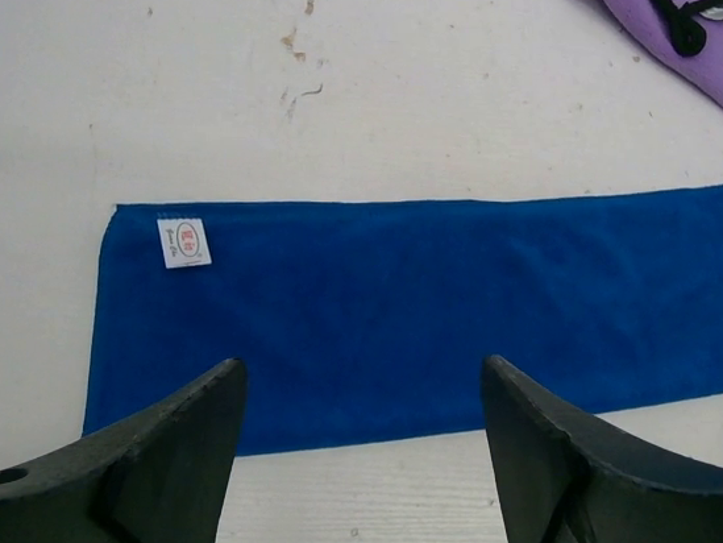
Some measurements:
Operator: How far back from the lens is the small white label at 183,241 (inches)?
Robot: 13
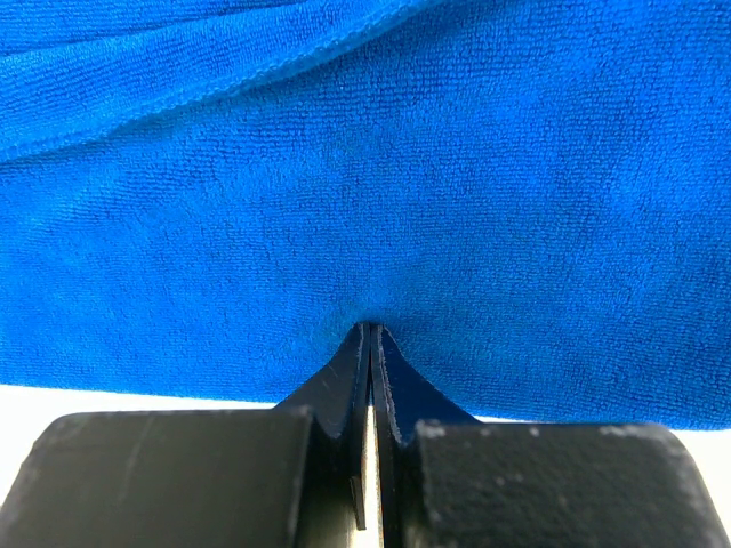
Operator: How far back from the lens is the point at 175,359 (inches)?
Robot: 6
